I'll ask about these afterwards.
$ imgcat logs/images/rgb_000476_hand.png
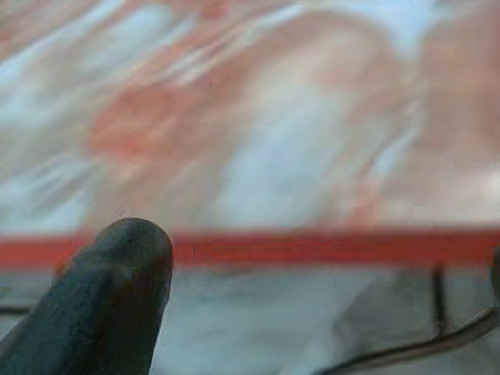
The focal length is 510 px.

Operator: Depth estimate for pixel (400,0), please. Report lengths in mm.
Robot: 182 millimetres
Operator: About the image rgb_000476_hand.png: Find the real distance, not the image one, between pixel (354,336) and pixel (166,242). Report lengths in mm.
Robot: 797 millimetres
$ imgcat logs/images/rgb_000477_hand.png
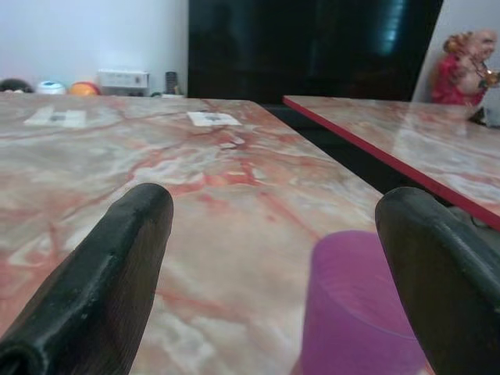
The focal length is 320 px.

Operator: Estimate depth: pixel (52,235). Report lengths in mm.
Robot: 276 millimetres
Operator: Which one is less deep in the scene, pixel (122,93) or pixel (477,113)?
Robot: pixel (477,113)
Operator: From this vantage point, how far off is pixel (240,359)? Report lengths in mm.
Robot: 193 millimetres
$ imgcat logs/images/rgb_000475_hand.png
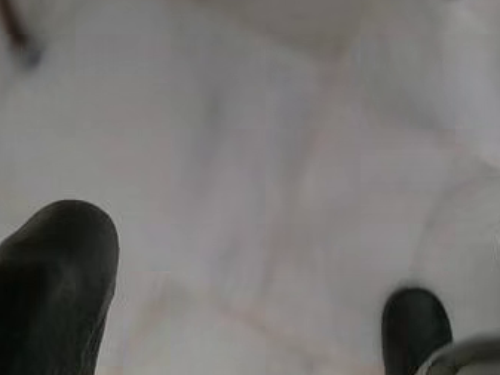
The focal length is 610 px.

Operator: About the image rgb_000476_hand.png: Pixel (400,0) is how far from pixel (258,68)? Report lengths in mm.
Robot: 58 millimetres
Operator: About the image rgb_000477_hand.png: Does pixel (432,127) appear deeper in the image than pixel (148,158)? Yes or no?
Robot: yes
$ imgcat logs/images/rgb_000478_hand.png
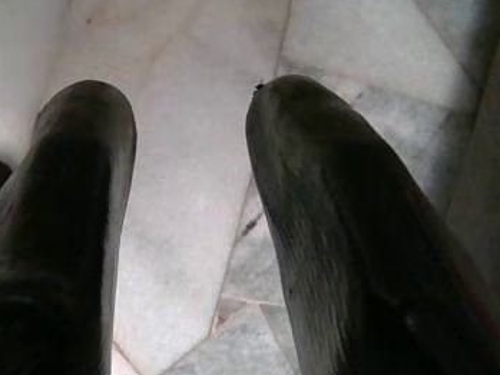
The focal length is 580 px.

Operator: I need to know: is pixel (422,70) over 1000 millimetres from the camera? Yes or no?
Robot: no
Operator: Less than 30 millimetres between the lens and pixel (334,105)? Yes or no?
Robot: no
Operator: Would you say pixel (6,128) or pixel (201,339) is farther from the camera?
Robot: pixel (201,339)
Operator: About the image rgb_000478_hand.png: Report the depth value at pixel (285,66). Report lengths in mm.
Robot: 665 millimetres
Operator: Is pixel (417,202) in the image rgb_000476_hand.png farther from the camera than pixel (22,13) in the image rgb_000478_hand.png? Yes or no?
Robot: no
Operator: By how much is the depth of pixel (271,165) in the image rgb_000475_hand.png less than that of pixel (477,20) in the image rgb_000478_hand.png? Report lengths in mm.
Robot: 122 millimetres
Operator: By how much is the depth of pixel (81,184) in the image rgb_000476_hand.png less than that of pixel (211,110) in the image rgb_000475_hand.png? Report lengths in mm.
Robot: 453 millimetres
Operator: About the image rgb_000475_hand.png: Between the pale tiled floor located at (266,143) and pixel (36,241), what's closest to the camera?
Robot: pixel (36,241)
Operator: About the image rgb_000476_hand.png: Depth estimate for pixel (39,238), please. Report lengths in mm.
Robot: 152 millimetres
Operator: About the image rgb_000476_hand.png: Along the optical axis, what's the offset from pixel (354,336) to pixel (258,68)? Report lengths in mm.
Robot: -660 millimetres
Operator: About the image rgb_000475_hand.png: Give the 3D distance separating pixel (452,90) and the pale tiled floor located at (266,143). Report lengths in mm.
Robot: 198 millimetres
